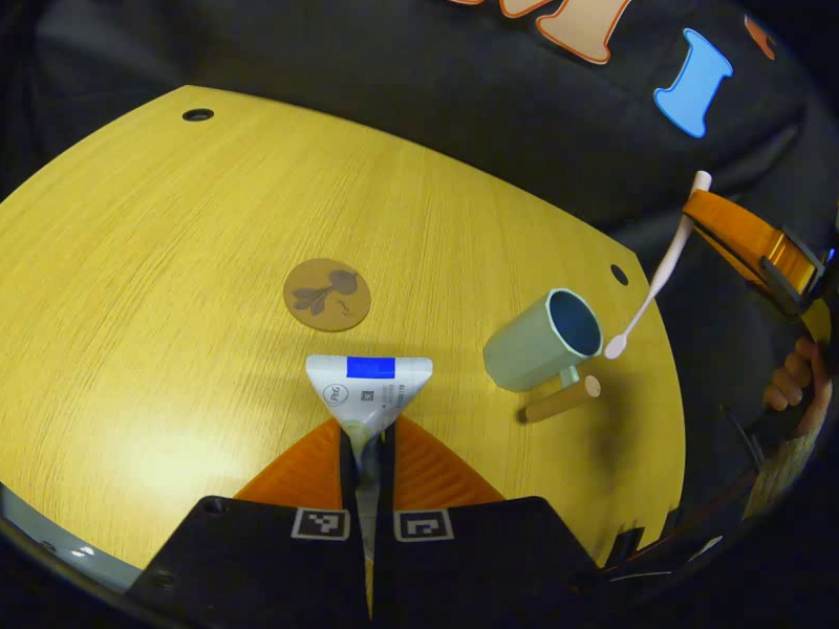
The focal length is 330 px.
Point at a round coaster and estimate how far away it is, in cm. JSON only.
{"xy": [325, 294], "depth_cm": 30.6}
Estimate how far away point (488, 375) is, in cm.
30.7
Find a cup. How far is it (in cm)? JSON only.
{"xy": [549, 341], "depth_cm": 23.8}
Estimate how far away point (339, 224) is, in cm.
37.4
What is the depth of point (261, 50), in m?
0.42
